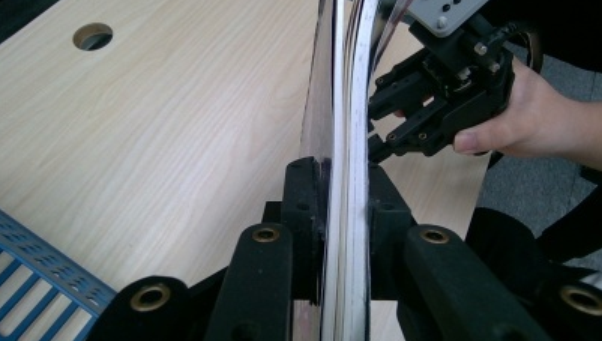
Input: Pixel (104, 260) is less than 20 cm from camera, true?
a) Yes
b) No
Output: b
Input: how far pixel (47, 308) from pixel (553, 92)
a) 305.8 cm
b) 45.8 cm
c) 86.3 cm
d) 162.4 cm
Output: b
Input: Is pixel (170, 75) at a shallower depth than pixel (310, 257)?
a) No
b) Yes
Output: a
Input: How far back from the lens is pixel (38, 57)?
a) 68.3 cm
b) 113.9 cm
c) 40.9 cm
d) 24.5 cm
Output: c
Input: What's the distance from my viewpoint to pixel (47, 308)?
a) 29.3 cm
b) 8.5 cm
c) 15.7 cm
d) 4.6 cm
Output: a
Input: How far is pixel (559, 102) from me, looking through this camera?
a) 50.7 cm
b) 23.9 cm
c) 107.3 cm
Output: b
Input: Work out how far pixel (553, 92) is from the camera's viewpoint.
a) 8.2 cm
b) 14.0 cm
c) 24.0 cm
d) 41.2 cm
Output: c
